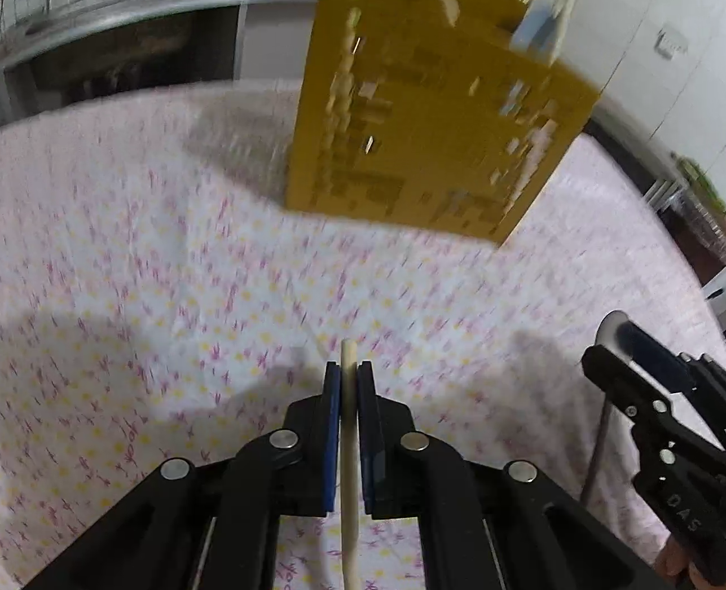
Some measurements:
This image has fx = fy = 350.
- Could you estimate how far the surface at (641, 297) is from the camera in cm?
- 26.4 cm
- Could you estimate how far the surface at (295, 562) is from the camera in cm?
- 10.7 cm
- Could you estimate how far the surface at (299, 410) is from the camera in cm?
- 9.0 cm
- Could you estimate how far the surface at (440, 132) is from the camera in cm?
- 16.4 cm
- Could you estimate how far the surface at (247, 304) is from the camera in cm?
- 16.2 cm
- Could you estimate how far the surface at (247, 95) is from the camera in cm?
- 26.3 cm
